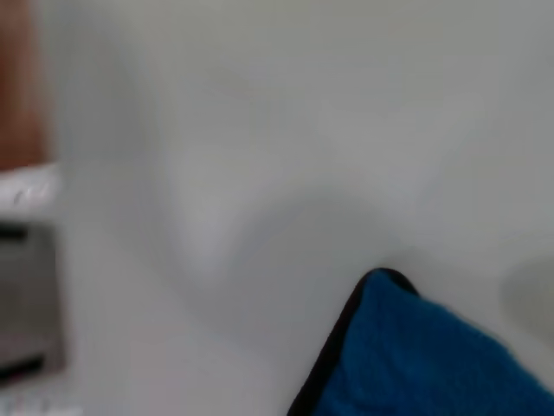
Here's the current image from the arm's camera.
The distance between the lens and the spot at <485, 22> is 0.287 metres.
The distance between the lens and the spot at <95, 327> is 0.290 metres.
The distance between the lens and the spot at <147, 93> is 0.297 metres.
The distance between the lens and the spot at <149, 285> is 0.289 metres.
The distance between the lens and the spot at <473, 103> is 0.284 metres.
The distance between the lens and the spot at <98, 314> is 0.290 metres.
